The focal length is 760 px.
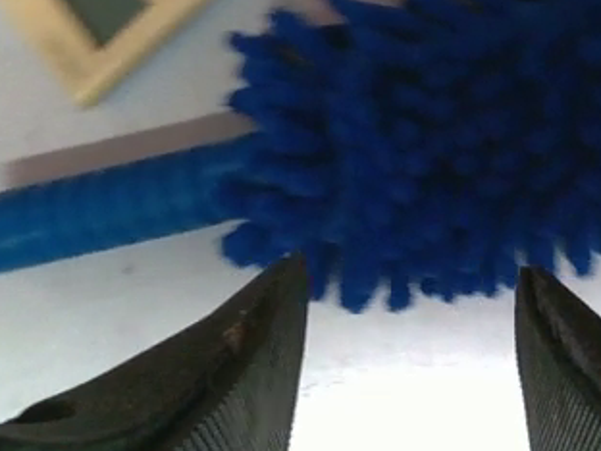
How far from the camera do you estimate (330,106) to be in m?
0.203

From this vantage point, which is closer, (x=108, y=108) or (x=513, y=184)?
(x=513, y=184)

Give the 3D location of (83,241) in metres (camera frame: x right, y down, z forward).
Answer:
(-0.062, 0.004, 0.236)

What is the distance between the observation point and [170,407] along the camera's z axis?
8.1 centimetres

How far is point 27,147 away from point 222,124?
0.223ft

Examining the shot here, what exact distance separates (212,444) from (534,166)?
5.07 inches

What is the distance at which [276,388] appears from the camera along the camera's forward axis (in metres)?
0.121

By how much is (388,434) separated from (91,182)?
119 millimetres

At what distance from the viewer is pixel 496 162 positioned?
188mm

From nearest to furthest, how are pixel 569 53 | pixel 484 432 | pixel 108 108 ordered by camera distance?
pixel 569 53
pixel 484 432
pixel 108 108

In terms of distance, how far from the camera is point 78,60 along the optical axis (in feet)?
0.795

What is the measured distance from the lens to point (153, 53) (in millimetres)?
241

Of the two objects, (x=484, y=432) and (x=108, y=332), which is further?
(x=108, y=332)

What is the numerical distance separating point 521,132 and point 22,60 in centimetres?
16.7

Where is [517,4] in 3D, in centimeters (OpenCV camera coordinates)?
(5.7, -5.9, 19.4)

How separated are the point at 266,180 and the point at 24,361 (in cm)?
12.4

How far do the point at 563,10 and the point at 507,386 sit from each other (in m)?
0.114

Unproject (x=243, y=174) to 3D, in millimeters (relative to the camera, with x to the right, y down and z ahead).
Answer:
(-15, -14, 214)

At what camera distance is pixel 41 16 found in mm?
244

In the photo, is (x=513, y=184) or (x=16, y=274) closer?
(x=513, y=184)

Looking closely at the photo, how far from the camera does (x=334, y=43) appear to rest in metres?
0.210

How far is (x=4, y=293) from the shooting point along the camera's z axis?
0.905 ft

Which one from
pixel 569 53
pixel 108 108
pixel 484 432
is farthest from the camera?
pixel 108 108
